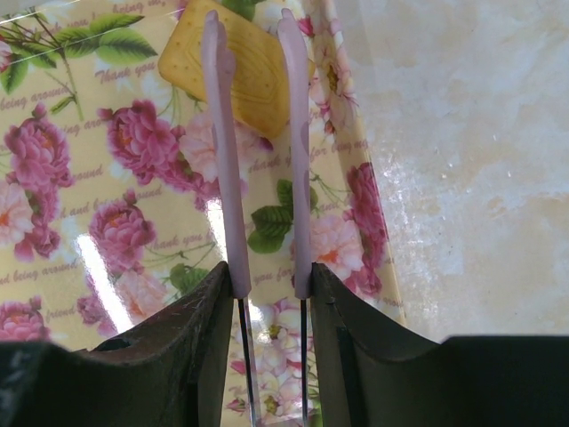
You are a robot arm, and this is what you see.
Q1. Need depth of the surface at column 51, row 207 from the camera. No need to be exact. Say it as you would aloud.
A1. Seventeen centimetres.

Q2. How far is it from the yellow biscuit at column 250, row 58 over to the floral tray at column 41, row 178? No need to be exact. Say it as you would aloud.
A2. Eleven centimetres.

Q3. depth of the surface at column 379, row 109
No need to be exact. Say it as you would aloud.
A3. Sixteen centimetres.

